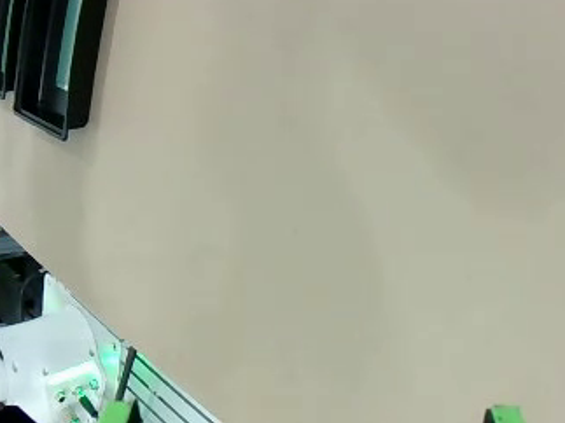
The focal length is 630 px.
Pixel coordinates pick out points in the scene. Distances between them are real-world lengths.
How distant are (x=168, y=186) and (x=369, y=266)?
0.679 feet

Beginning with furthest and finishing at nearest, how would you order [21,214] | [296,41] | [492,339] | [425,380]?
[21,214] > [296,41] > [425,380] > [492,339]

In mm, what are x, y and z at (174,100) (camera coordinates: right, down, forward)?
(-89, -92, 506)

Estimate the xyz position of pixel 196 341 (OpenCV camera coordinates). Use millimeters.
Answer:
(-71, 107, 505)

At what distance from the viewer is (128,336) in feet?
1.89

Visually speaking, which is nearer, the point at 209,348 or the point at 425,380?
the point at 425,380

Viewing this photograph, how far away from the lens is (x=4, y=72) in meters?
0.70

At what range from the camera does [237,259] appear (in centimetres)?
46.7

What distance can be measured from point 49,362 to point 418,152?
67.5cm

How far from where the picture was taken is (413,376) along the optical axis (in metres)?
0.37

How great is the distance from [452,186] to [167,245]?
0.884 feet

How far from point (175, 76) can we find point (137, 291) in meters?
0.20

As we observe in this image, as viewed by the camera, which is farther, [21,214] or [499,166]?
[21,214]

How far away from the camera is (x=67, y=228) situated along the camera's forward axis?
2.128ft

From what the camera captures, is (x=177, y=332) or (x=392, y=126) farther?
(x=177, y=332)

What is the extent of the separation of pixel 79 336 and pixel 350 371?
1.961ft

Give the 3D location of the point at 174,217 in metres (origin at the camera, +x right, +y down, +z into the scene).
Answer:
(-0.090, 0.005, 0.515)

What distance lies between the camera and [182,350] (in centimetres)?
52.1

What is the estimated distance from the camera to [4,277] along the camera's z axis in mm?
2479

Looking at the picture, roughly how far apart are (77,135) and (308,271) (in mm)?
326

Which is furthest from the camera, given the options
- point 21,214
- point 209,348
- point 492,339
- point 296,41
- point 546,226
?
point 21,214

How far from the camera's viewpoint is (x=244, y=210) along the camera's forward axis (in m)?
0.46

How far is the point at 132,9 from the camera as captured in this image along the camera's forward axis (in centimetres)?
54.2
